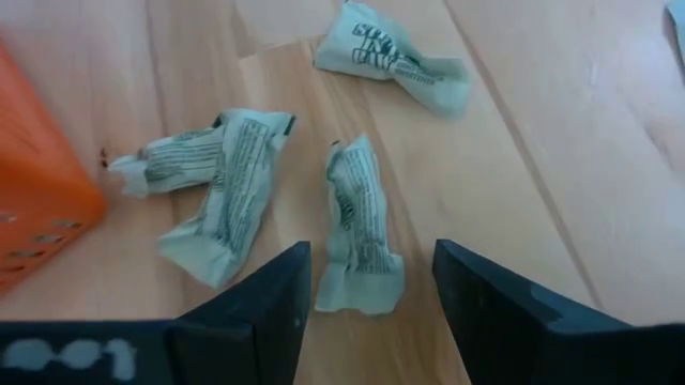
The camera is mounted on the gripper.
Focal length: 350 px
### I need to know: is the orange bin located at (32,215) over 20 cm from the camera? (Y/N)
N.

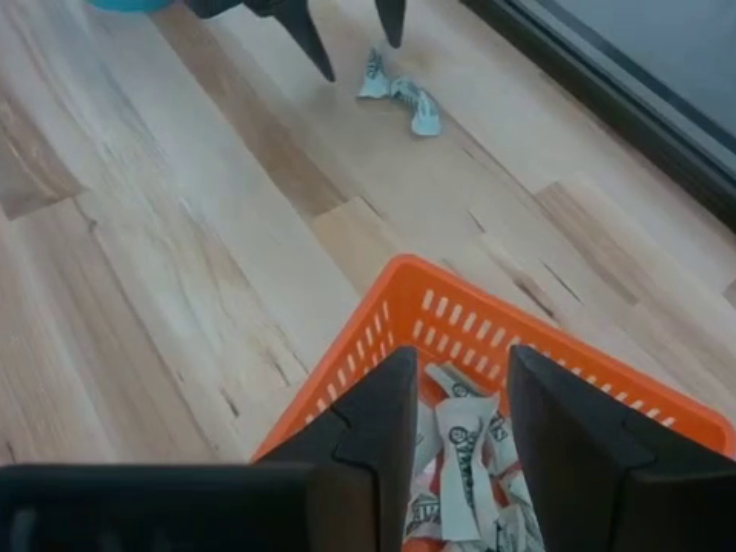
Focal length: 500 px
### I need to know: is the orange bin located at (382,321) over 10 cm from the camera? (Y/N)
Y.

